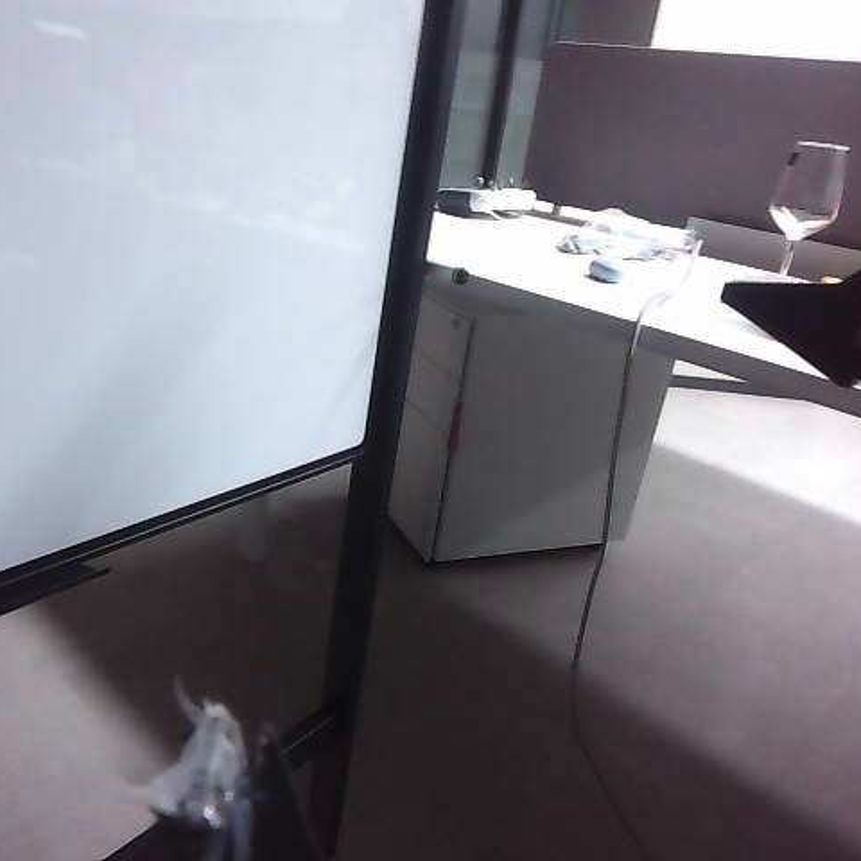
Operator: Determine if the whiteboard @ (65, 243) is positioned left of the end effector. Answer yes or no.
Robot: yes
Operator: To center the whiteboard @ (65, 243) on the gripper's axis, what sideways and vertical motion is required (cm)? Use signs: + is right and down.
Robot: [-15, 6]
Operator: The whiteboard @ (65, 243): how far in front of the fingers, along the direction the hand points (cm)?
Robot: 42
